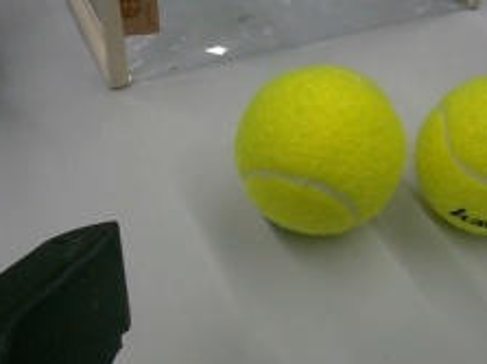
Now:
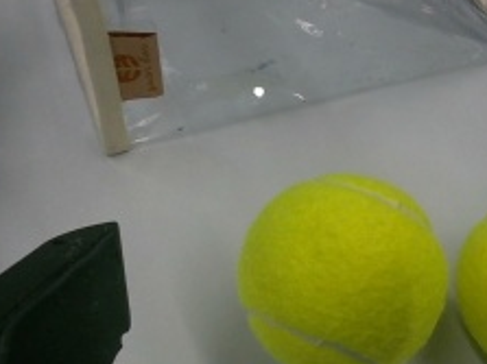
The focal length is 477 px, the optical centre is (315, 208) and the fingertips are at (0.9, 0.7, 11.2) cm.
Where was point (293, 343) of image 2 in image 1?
[284, 187]
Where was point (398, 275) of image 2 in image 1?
[364, 125]
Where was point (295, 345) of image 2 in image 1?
[285, 188]
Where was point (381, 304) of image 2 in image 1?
[351, 145]
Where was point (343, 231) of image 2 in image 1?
[319, 92]
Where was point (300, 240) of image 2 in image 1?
[285, 102]
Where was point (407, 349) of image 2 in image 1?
[374, 191]
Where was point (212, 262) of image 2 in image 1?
[209, 164]
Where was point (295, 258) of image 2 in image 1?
[282, 115]
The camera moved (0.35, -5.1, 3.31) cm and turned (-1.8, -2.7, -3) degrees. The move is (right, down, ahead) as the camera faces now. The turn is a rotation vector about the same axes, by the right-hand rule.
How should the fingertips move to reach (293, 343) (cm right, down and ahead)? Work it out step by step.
Match in image 1: (284, 187)
Lens distortion: small
Corrected for the turn = (284, 187) rotated by (1.8, 2.7, 3) degrees = (308, 171)
Shift in y = 171 - 343 = -172 px
Pixels from centre = 171 - 208 = -37 px
Depth = (focal length * move down - pixels from centre * move ahead) / shift = (477 * (-5.1) - (-37) * 3.31) / (-172) = (-2432.7 - (-122.47)) / (-172) = -2310.23 / (-172) = 13.4 cm
Right of the camera = (x - centre x) * depth / focal length = (293 - 315) * 13.4 / 477 = -0.6 cm
Down from the camera = (y - centre y) * depth / focal length = (343 - 208) * 13.4 / 477 = 3.8 cm
From the fingertips = (right, down, depth) - fingertips = (-0.6, 3.8, 13.4) - (0.9, 0.7, 11.2) = (-1.5, 3.1, 2.2) cm
Would the fingertips close on that exact spot? no
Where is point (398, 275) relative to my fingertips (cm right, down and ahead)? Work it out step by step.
Match in image 1: (364, 125)
Lens distortion: small
Corrected for the turn = (364, 125) rotated by (1.8, 2.7, 3) degrees = (392, 112)
Shift in y = 112 - 275 = -163 px
Pixels from centre = 112 - 208 = -96 px
Depth = (focal length * move down - pixels from centre * move ahead) / shift = (477 * (-5.1) - (-96) * 3.31) / (-163) = (-2432.7 - (-317.76)) / (-163) = -2114.94 / (-163) = 13.0 cm
Right of the camera = (x - centre x) * depth / focal length = (398 - 315) * 13.0 / 477 = 2.3 cm
Down from the camera = (y - centre y) * depth / focal length = (275 - 208) * 13.0 / 477 = 1.8 cm
From the fingertips = (right, down, depth) - fingertips = (2.3, 1.8, 13.0) - (0.9, 0.7, 11.2) = (1.4, 1.1, 1.8) cm
Would the fingertips close on that exact spot? maybe
